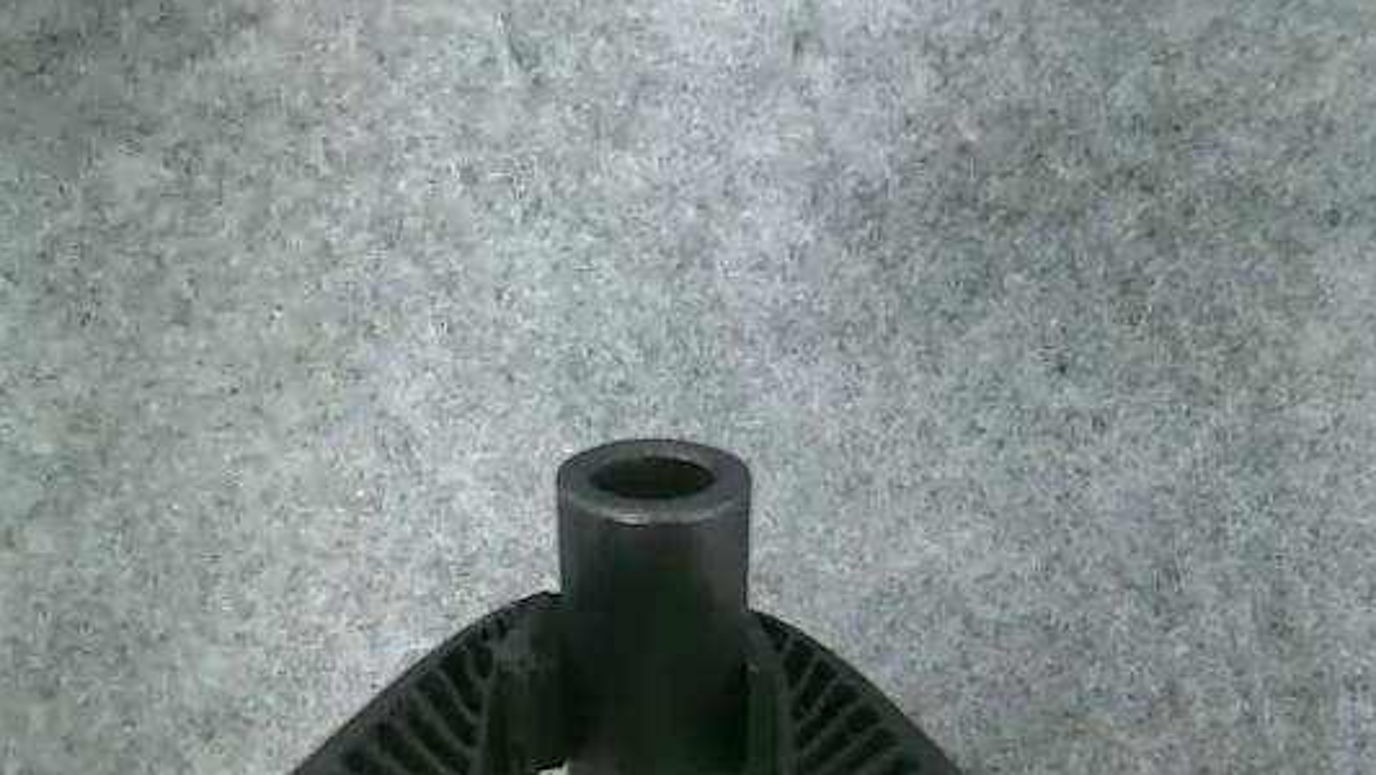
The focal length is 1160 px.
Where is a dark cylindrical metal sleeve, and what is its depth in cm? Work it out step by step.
Position in the image: (664, 613)
Opposite edges: (560, 636), (749, 632)
Span in pixels = sqrt((749 - 560)**2 + (636 - 632)**2) = 189 px
Real span ~ 2.0 cm
Distance = focal length * real span / span in pixels = 1160 * 2.0 / 189 = 12.3 cm
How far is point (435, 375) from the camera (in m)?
0.242
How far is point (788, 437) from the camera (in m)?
0.234
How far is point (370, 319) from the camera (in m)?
0.243
